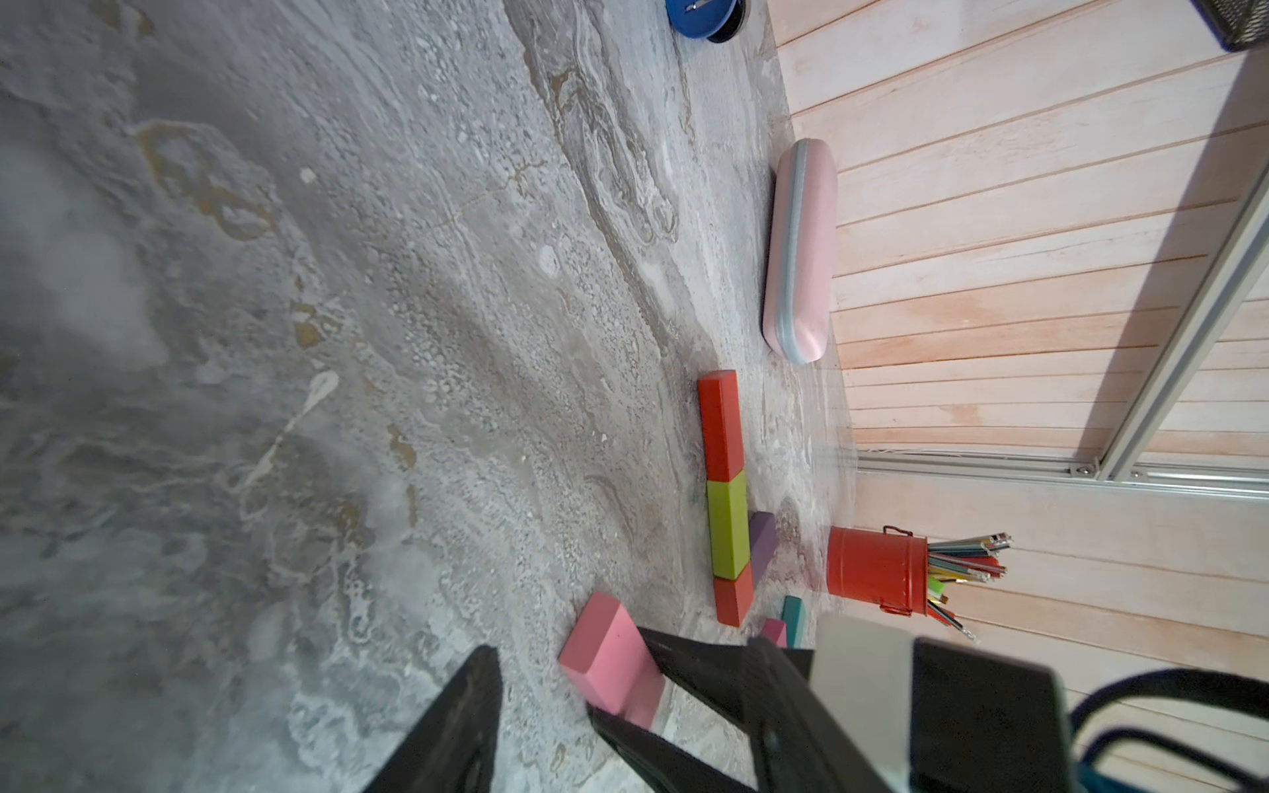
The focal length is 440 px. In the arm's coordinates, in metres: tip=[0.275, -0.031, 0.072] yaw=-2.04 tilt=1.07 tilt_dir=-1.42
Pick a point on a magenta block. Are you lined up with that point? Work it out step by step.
Magenta block: at (605, 659)
Spot straight below the gripper: (452, 601)
Offset right in the image ≈ 0.061 m
Offset up in the image ≈ -0.036 m
Image right, in the arm's axes = (cos(yaw), sin(yaw)) = (cos(-2.04), sin(-2.04)) = (-0.452, -0.892)
Image up, in the arm's axes = (-sin(yaw), cos(yaw)) = (0.892, -0.452)
Move = offset right * image right + offset up * image up = 0.061 * (-0.452, -0.892) + (-0.036) * (0.892, -0.452) = (-0.060, -0.038) m
Target = tip + move = (0.275, -0.031) + (-0.060, -0.038) = (0.215, -0.069) m
Distance to move = sqrt((-0.060)^2 + (-0.038)^2) = 0.071 m
Lined up (within 0.02 m)? 0.071 >= 0.02, so no
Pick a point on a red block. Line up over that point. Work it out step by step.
Red block: at (716, 386)
Spot straight below the gripper: (452, 601)
Offset right in the image ≈ 0.159 m
Offset up in the image ≈ 0.071 m
Image right, in the arm's axes = (cos(yaw), sin(yaw)) = (cos(-2.04), sin(-2.04)) = (-0.452, -0.892)
Image up, in the arm's axes = (-sin(yaw), cos(yaw)) = (0.892, -0.452)
Move = offset right * image right + offset up * image up = 0.159 * (-0.452, -0.892) + 0.071 * (0.892, -0.452) = (-0.009, -0.174) m
Target = tip + move = (0.275, -0.031) + (-0.009, -0.174) = (0.266, -0.205) m
Distance to move = sqrt((-0.009)^2 + (-0.174)^2) = 0.174 m
Already lined up (within 0.02 m)? 0.174 >= 0.02, so no
